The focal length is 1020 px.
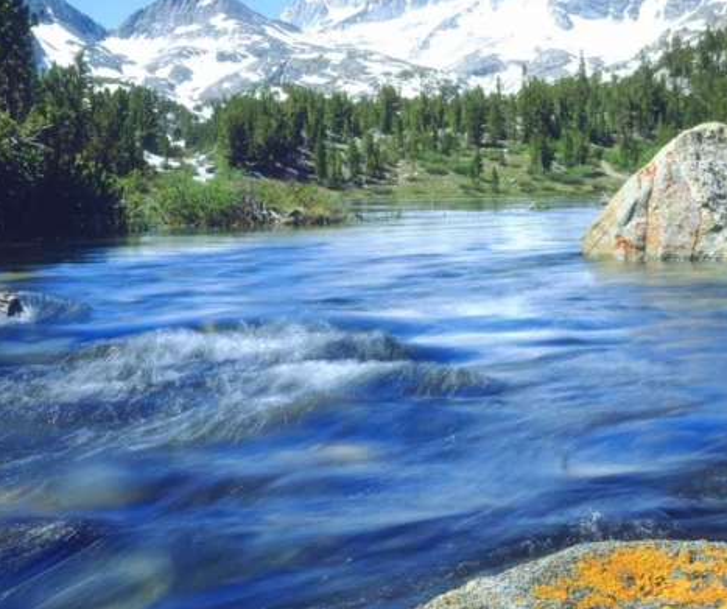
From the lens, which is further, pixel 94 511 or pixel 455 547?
pixel 94 511

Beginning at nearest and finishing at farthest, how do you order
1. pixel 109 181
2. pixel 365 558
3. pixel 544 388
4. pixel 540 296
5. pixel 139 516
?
pixel 365 558 < pixel 139 516 < pixel 544 388 < pixel 540 296 < pixel 109 181

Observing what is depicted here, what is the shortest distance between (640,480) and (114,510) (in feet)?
14.9

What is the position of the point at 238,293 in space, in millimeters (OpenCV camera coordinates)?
(-3056, -263, 25322)

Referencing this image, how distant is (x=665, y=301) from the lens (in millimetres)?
20827

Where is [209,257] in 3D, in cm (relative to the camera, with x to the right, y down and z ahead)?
(-546, -165, 3663)

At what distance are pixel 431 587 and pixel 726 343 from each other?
10.8 metres

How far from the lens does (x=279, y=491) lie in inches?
357

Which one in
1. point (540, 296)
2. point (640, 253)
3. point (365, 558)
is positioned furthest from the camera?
point (640, 253)

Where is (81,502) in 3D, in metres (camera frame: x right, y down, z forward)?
(-2.44, 1.71, 8.93)

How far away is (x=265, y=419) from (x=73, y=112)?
2367 inches

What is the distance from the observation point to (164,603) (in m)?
6.71

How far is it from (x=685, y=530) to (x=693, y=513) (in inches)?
20.1

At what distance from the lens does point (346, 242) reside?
4398cm

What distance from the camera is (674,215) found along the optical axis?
28.5 meters

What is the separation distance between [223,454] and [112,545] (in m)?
2.54

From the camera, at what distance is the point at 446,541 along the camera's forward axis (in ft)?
24.6

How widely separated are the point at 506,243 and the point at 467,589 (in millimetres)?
35070

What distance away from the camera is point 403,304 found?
22566mm

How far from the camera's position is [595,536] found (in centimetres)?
730

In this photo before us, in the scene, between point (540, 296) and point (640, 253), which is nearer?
point (540, 296)

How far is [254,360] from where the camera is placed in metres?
14.9

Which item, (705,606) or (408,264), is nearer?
(705,606)
